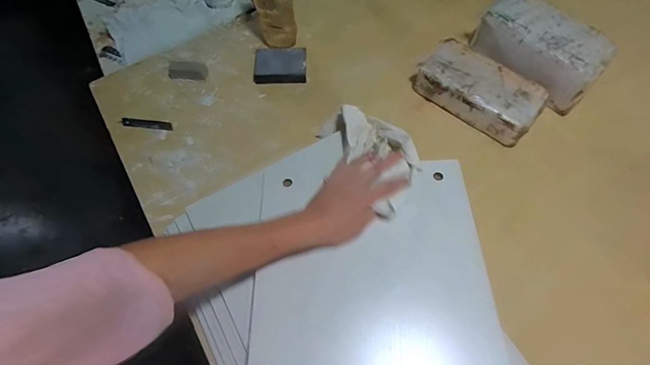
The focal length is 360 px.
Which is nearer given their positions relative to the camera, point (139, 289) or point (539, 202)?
point (139, 289)

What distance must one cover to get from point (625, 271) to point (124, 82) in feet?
3.049

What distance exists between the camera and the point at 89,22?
810 millimetres

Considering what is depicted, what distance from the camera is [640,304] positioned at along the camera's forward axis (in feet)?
1.699

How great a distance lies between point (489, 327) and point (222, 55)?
0.674 m

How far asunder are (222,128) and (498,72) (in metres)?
0.501

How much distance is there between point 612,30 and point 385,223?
0.645 meters

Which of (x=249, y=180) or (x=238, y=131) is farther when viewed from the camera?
(x=238, y=131)

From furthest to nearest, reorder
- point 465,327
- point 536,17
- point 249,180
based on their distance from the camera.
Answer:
point 536,17 → point 249,180 → point 465,327

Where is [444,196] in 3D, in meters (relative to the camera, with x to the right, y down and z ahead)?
(0.174, 0.020, 0.524)

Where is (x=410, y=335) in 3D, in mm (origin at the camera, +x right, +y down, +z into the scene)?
(121, 216, 512)

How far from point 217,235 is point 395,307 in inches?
10.82

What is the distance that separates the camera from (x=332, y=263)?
0.504m

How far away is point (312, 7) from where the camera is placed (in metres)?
0.789

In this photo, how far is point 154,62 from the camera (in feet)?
2.363

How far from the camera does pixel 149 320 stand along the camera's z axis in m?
0.316

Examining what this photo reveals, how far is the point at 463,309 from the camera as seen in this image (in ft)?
1.662

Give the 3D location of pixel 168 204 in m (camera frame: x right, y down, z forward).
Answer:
(-0.264, 0.036, 0.608)

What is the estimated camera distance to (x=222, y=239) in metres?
0.410

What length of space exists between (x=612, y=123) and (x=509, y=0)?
0.291m

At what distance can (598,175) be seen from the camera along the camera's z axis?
629mm

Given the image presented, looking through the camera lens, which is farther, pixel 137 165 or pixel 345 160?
pixel 137 165

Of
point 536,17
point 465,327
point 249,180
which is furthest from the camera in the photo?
point 536,17
